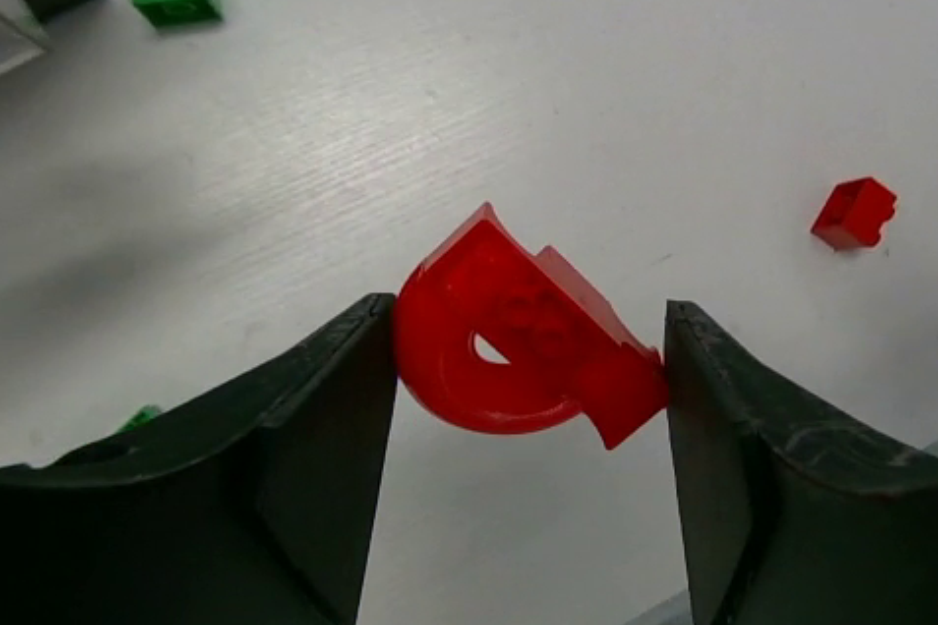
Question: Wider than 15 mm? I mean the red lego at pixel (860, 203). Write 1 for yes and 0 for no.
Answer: 1

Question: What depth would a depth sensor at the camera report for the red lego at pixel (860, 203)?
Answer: 390 mm.

